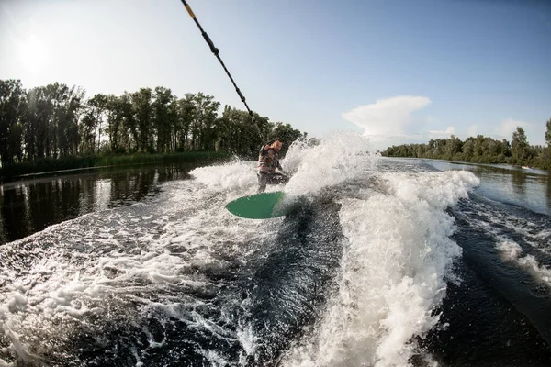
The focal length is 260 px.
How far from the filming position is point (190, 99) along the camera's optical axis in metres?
50.6

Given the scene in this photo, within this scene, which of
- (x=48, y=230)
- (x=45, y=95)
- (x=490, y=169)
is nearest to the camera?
(x=48, y=230)

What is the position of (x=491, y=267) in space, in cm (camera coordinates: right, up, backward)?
(384, -149, -462)

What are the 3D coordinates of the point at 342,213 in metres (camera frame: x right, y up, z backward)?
(1.68, -0.74, -6.46)

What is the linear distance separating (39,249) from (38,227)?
6.61 ft

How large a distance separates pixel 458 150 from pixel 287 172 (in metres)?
82.5

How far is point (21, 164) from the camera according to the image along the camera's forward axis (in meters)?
24.1

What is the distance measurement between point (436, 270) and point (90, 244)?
6.83m

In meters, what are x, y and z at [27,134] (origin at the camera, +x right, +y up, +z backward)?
(-32.64, 6.45, -34.19)

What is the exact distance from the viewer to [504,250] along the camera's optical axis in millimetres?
5289

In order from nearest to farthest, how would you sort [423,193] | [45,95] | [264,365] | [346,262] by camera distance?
[264,365] < [346,262] < [423,193] < [45,95]

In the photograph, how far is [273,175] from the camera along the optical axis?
9828 mm

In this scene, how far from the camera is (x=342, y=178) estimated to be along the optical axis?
34.4ft

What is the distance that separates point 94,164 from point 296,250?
34024mm

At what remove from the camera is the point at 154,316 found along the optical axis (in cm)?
345

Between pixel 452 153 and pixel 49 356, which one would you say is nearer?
pixel 49 356

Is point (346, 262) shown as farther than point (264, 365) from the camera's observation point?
Yes

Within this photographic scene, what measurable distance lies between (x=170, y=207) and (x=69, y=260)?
4168 mm

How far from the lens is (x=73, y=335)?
121 inches

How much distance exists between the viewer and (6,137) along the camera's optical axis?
96.1 feet

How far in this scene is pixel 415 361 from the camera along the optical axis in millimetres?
2607

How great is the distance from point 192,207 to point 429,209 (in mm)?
7190

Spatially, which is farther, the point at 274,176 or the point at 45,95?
the point at 45,95
